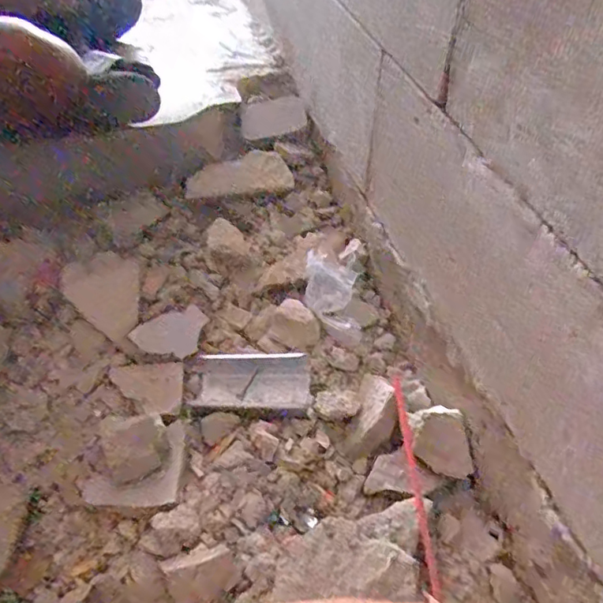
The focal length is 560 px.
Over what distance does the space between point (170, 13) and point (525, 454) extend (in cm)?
104.0

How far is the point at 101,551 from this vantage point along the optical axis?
0.594 meters

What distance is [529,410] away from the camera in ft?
1.636

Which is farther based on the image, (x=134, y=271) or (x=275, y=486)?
(x=134, y=271)

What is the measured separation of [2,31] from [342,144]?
496 mm

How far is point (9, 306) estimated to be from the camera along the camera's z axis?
73.9cm

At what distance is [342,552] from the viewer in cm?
54.4

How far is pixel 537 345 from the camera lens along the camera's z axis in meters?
0.465

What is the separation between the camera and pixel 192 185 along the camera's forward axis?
2.903ft

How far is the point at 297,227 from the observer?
88.4cm

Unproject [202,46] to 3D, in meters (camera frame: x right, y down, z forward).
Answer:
(-0.189, -0.488, 1.069)

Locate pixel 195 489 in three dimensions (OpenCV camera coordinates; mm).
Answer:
(-117, 208, 617)

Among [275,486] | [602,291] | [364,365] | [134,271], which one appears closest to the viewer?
[602,291]

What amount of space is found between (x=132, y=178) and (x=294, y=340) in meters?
0.344

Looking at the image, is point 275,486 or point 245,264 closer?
point 275,486

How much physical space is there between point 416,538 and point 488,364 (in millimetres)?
199

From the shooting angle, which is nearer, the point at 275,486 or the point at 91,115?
the point at 275,486

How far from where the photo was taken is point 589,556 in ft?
1.477

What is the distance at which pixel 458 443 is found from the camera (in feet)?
2.002

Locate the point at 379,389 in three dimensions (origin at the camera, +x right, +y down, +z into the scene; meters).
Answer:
(0.093, 0.105, 0.668)

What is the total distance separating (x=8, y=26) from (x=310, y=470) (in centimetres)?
56.8

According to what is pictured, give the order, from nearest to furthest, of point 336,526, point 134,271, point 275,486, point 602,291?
point 602,291
point 336,526
point 275,486
point 134,271

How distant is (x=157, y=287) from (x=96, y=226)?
12.2 cm
